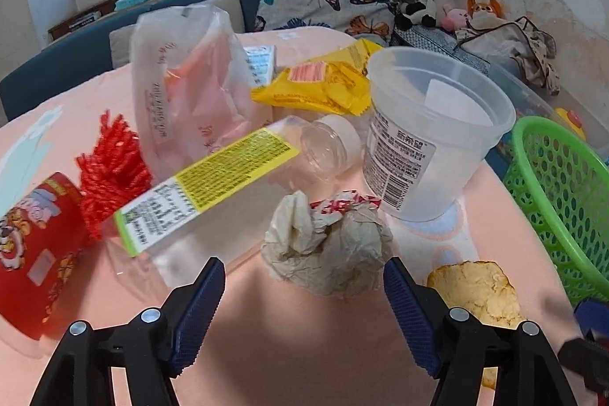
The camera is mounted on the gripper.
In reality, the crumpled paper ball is 6 cm wide.
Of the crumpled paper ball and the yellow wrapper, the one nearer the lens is the crumpled paper ball.
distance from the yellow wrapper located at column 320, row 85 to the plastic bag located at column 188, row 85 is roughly 10 cm
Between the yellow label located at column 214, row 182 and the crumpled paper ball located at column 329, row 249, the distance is 6 cm.
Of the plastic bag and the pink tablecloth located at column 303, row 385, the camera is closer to the pink tablecloth.
